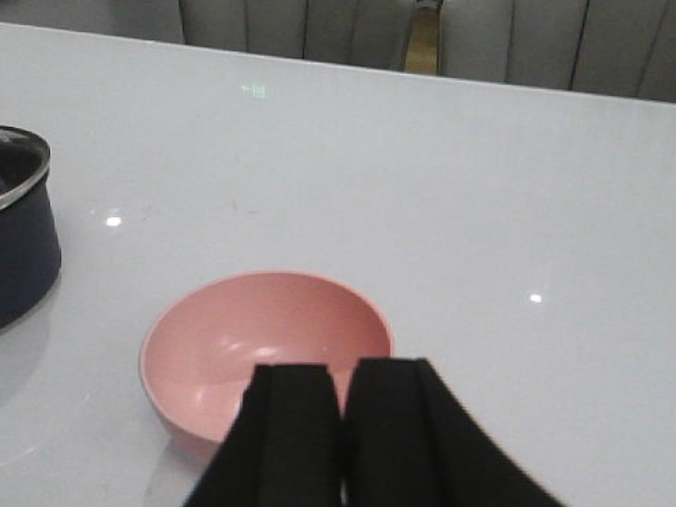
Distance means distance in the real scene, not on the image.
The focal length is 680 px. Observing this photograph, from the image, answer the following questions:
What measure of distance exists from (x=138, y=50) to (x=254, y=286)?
0.638m

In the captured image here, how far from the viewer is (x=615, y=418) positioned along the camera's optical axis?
0.409m

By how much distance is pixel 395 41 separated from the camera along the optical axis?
1.185 metres

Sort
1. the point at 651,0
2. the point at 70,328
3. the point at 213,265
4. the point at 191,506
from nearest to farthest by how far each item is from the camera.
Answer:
the point at 191,506 < the point at 70,328 < the point at 213,265 < the point at 651,0

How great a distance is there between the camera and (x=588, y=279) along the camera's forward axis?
1.707 feet

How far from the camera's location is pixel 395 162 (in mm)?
675

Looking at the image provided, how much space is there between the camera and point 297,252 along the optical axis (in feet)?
1.771

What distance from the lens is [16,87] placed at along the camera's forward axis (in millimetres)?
814

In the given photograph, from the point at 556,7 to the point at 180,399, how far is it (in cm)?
101.6

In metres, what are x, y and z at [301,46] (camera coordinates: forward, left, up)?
(1.344, 0.072, 0.410)

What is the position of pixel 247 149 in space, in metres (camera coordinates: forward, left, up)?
(0.691, 0.092, 0.106)

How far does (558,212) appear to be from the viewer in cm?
60.0

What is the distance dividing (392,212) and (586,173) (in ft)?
0.680

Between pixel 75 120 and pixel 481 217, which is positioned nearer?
pixel 481 217

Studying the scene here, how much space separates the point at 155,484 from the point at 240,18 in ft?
3.657

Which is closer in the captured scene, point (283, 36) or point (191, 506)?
point (191, 506)

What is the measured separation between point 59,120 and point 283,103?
0.813 ft

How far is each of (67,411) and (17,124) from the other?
443 mm

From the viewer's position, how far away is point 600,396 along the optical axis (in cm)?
42.2

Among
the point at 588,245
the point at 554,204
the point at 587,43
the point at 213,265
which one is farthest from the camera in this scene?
the point at 587,43

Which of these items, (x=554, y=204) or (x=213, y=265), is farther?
(x=554, y=204)

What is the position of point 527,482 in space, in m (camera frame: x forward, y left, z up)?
(0.083, -0.022, -0.027)

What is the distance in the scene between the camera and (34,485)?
35.8cm
